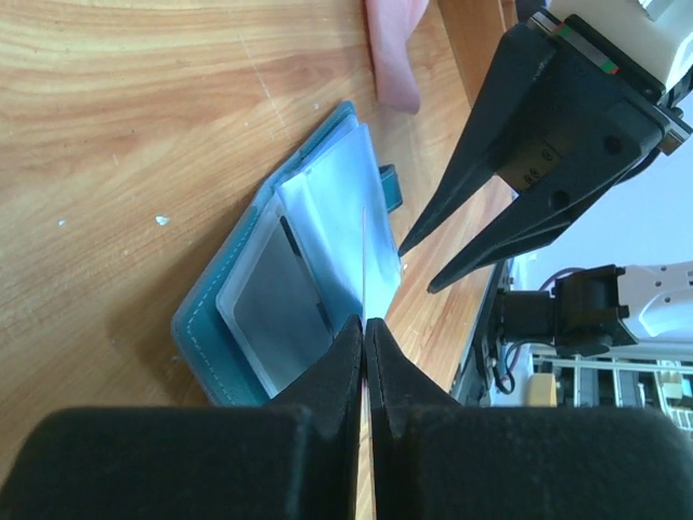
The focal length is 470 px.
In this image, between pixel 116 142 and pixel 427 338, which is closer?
pixel 116 142

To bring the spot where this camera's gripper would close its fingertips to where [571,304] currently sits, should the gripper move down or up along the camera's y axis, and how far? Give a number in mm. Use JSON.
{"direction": "down", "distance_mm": 28}

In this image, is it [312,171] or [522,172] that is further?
[522,172]

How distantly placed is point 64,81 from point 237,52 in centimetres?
6.9

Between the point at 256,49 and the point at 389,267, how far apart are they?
12.1 cm

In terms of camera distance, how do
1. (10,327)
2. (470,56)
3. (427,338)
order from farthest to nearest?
(470,56) → (427,338) → (10,327)

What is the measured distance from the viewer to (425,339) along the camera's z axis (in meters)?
0.336

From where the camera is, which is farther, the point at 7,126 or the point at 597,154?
the point at 597,154

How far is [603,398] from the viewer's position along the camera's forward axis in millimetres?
4508

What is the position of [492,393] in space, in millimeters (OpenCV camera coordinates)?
(168, 155, 530)

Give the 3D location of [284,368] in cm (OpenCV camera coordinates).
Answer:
(-2.1, 3.7, 15.8)

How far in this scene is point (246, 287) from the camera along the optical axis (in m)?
0.143

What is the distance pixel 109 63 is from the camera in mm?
122

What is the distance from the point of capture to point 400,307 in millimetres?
294

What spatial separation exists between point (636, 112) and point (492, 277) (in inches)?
16.32

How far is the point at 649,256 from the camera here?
0.755 m

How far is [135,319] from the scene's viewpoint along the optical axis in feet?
0.415

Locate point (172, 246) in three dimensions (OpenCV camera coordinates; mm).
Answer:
(-50, -4, 138)

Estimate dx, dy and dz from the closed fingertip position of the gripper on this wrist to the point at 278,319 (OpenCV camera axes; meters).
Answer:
(-0.029, 0.000, 0.009)

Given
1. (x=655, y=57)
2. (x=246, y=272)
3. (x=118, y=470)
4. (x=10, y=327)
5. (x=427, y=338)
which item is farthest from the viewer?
(x=427, y=338)

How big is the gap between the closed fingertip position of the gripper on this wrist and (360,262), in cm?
7.1

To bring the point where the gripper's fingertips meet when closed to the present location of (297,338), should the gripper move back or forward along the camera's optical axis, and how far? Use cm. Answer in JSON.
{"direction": "forward", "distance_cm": 1.9}

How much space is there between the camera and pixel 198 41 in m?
0.150

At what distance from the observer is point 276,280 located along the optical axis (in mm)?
159

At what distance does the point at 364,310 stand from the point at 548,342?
0.373 metres

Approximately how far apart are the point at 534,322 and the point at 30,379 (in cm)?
50.1

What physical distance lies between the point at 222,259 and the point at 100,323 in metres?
0.035
